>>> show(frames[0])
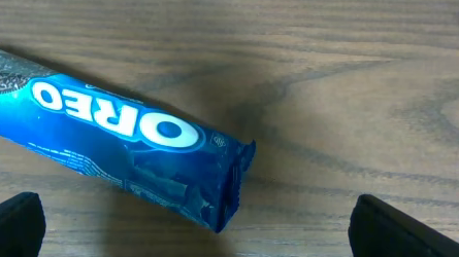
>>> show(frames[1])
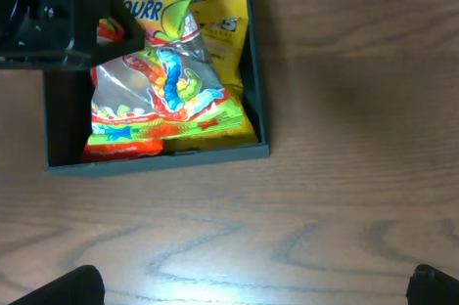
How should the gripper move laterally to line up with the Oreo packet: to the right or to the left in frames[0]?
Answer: left
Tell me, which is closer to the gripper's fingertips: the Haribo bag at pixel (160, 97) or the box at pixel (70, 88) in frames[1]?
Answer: Haribo bag
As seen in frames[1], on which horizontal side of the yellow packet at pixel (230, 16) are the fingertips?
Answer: right
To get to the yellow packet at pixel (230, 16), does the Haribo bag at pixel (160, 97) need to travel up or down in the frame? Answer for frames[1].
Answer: up
